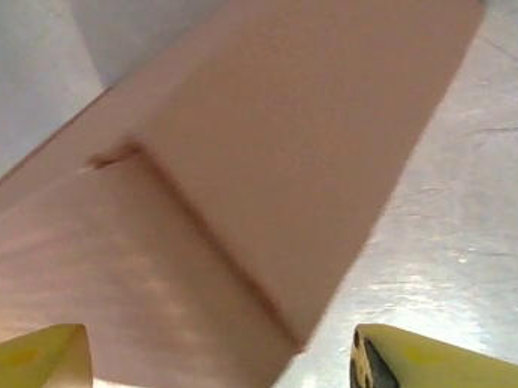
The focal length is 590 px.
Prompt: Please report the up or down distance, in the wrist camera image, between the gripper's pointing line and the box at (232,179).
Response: 1.2 inches up

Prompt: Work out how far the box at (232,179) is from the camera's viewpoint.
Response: 3.2 inches

